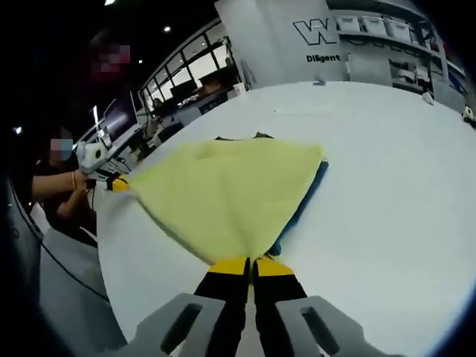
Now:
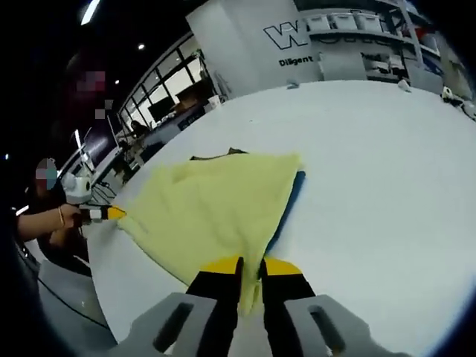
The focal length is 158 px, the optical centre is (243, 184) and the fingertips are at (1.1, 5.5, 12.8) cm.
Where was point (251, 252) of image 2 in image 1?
[267, 234]
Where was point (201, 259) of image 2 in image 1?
[215, 237]
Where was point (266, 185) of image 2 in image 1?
[290, 171]
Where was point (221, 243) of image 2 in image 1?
[236, 223]
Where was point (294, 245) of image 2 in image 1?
[310, 232]
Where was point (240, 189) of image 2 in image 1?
[264, 172]
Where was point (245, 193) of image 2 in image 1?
[269, 177]
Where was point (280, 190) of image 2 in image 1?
[303, 176]
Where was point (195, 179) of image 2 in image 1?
[218, 158]
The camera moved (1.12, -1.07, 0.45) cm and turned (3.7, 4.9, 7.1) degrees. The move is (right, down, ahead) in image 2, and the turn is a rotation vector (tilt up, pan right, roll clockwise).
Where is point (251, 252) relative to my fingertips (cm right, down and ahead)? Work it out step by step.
Match in image 1: (267, 234)
Lens distortion: too large to triangulate
Estimated depth ≈ 13.1 cm
Right of the camera ≈ 0.7 cm
Down from the camera ≈ 6.1 cm
Offset = (right, down, depth) − fingertips = (0.7, 6.1, 13.1) − (1.1, 5.5, 12.8) = (-0.4, 0.6, 0.3) cm
Between the fingers? yes
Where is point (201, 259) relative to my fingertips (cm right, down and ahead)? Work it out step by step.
Match in image 1: (215, 237)
Lens distortion: too large to triangulate
Estimated depth ≈ 15.4 cm
Right of the camera ≈ -4.6 cm
Down from the camera ≈ 8.2 cm
Offset = (right, down, depth) − fingertips = (-4.6, 8.2, 15.4) − (1.1, 5.5, 12.8) = (-5.7, 2.7, 2.6) cm
Between the fingers? no
